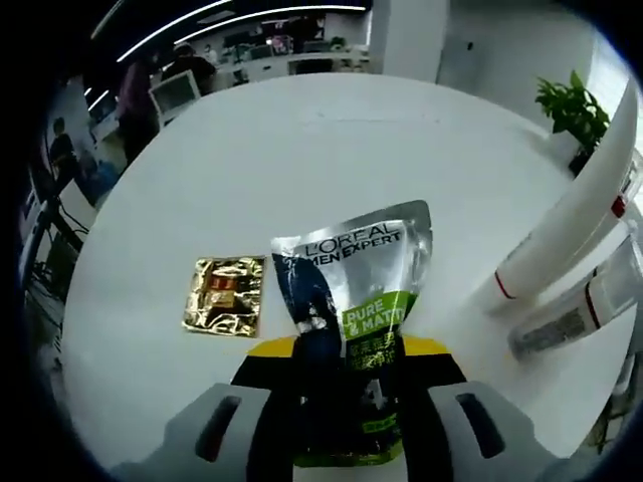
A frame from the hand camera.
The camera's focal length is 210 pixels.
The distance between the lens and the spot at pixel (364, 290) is 0.114 m.
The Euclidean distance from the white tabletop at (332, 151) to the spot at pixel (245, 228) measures 0.146 m.
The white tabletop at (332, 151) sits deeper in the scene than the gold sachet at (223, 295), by 0.110 m.
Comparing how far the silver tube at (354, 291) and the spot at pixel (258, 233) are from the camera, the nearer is the silver tube at (354, 291).
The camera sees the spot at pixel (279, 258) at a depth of 0.134 m.
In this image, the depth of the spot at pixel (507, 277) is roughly 0.104 m.
